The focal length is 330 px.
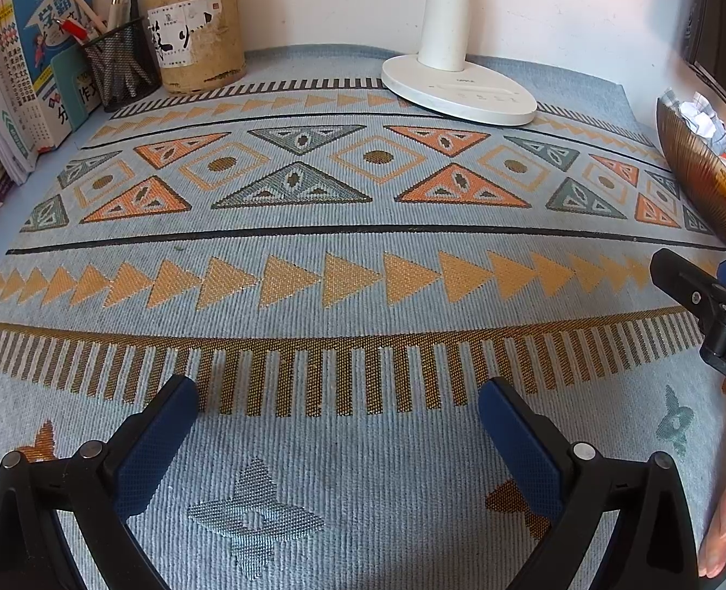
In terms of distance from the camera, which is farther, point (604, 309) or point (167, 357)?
point (604, 309)

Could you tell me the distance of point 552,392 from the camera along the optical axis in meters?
0.118

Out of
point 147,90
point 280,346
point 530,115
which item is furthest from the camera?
point 147,90

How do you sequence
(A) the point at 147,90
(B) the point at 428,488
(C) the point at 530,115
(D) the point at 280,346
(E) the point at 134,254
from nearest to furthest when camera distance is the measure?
(B) the point at 428,488
(D) the point at 280,346
(E) the point at 134,254
(C) the point at 530,115
(A) the point at 147,90

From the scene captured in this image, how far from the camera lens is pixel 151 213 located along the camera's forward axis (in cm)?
16.1

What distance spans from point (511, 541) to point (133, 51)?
1.594 ft

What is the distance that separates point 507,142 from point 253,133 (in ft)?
0.644

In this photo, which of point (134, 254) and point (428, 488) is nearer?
point (428, 488)

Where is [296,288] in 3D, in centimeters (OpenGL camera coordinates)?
(-2.8, 0.3, -13.8)

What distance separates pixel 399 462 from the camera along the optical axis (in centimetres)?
10.2

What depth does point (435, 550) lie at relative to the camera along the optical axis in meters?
0.084

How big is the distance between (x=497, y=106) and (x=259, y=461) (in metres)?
0.294

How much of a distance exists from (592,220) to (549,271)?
0.249 ft

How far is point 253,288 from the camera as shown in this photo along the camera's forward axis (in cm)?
13.7

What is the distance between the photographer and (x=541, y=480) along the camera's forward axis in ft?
0.214

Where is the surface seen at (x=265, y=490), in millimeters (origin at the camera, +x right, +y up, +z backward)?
(-31, -65, -93)

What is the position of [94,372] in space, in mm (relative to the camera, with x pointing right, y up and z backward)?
(-114, -35, -106)

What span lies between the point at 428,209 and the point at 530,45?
0.360 meters

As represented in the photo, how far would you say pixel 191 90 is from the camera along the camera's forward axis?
0.256 metres

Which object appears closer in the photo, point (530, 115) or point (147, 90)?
point (530, 115)

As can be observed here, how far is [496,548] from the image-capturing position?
84 mm

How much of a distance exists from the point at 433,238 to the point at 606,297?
0.105 metres

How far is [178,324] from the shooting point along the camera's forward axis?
0.408 ft
